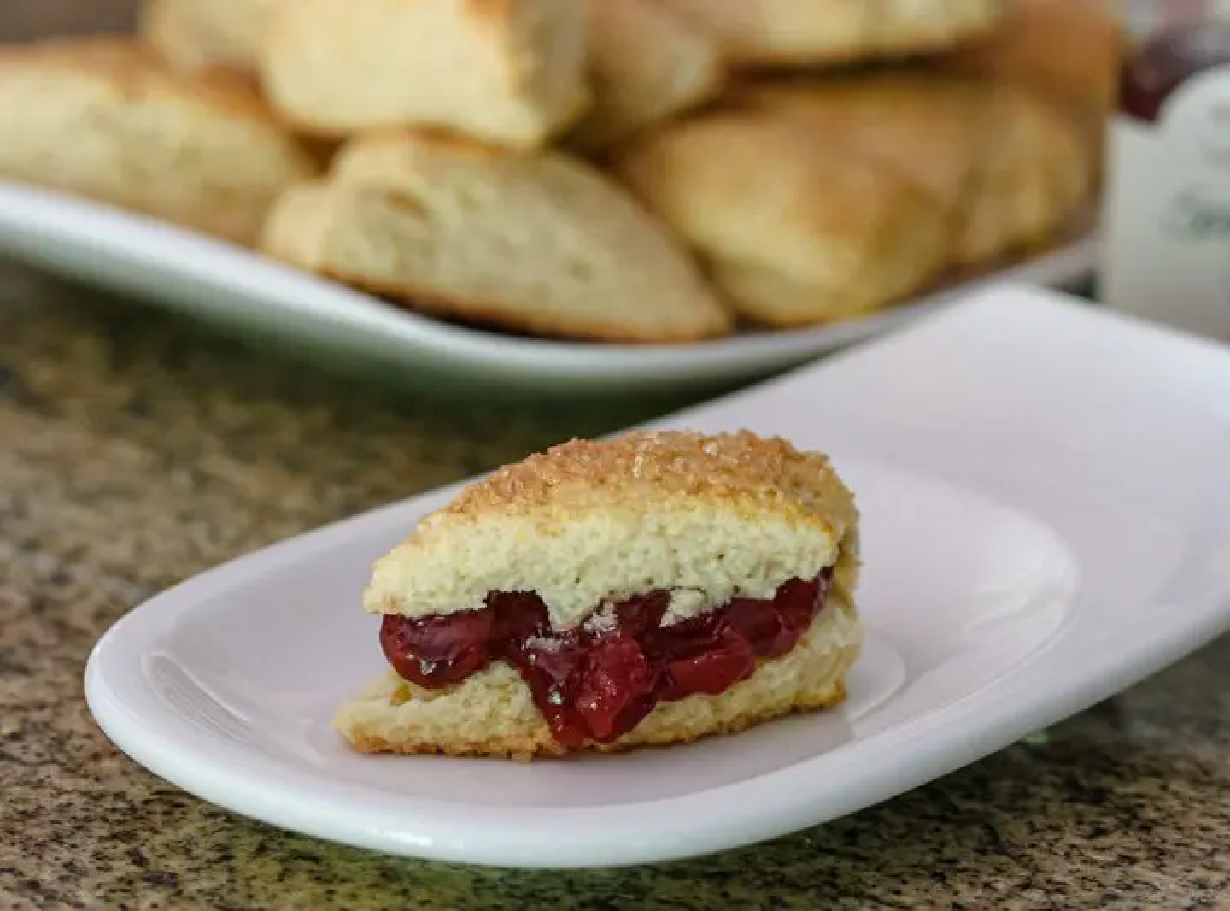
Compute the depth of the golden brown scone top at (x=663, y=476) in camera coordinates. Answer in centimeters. ~42.8 centimeters
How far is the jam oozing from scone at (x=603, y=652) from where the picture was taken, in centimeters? ~42.2 centimeters
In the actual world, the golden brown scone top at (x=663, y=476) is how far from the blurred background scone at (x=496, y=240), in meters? ~0.161 meters
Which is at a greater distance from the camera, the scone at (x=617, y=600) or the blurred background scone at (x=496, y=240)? the blurred background scone
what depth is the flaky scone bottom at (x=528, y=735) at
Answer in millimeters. ~425 millimeters
